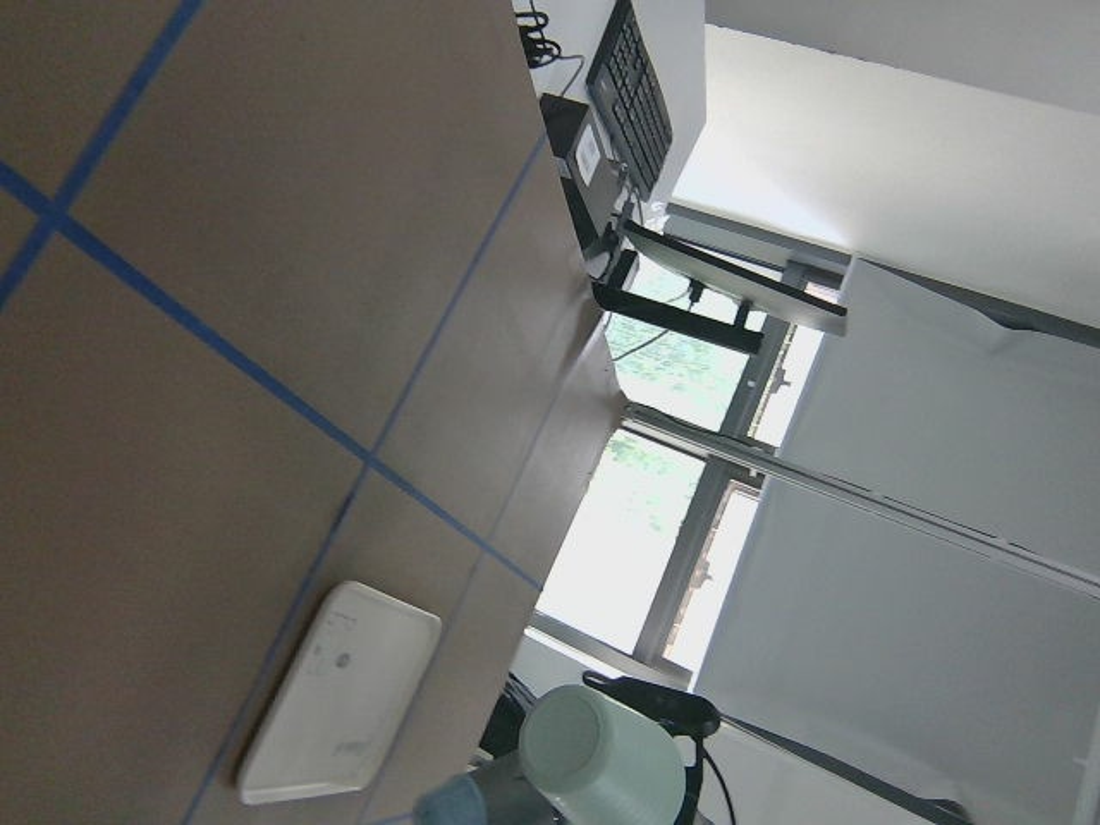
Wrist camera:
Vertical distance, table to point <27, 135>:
0.000 m
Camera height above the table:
0.385 m
